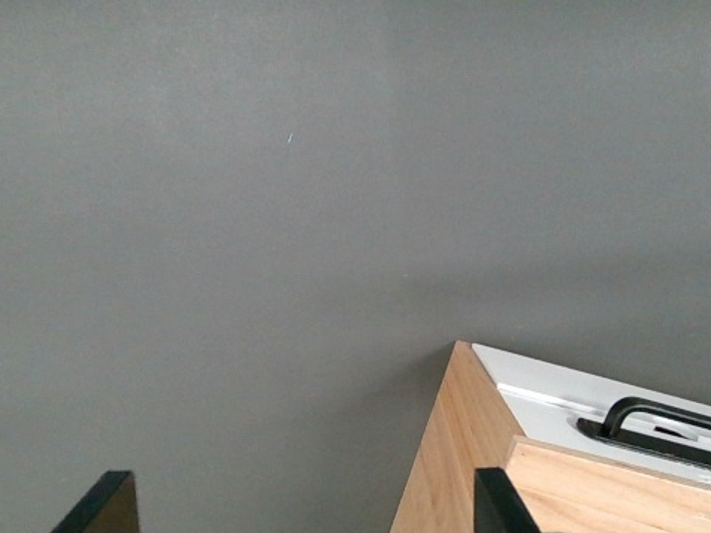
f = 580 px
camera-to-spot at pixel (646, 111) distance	0.540 m
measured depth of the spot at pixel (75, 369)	0.580 m
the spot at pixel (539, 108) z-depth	0.538 m
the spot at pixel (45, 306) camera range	0.567 m
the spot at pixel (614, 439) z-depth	0.423 m
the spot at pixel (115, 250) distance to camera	0.556 m
